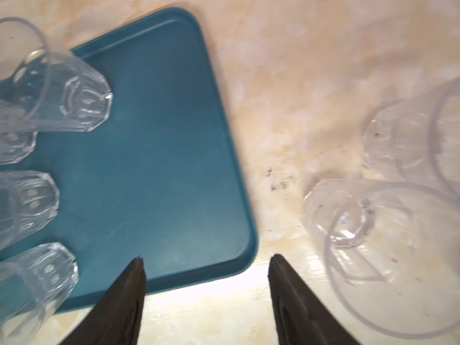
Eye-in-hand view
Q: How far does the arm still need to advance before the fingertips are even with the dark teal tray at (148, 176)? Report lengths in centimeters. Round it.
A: ~14 centimeters
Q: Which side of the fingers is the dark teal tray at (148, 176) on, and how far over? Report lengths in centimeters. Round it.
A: left by 7 centimeters
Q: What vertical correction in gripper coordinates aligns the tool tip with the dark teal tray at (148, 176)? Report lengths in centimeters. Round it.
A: down by 5 centimeters
